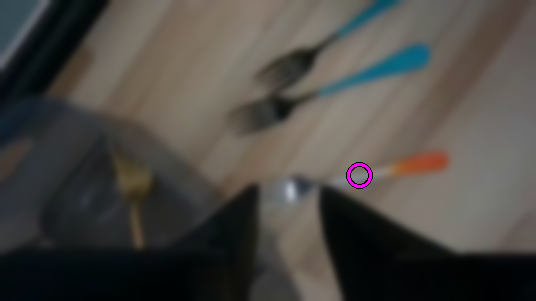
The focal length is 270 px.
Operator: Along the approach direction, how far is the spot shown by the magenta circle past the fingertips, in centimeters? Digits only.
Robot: 10.8
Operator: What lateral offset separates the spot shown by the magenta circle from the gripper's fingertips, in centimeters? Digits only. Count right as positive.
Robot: +6.4
